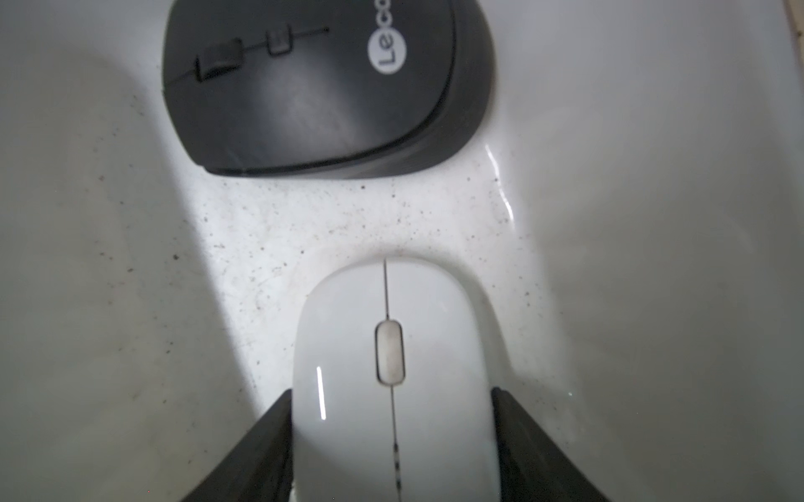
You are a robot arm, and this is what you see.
Project the fingertip-to-white logo near 386,40 vector onto the approach axis: how long is it? Tell me briefly. Estimated 2.2 centimeters.
Relative to my fingertips, how far to the side is the black mouse near 322,88? Tell me briefly. About 2.0 centimeters left.
The white mouse near 395,438 closer than 0.96 centimeters to the fingertips? no
Aligning with the white logo near 386,40. Lateral correction? Vertical correction? Tell me briefly. 0.4 centimeters left and 10.0 centimeters up, then it's aligned.
If the hand keeps moving straight where it points, how far until the fingertips are level with the black mouse near 322,88? Tell me briefly. Close to 2.0 centimeters.
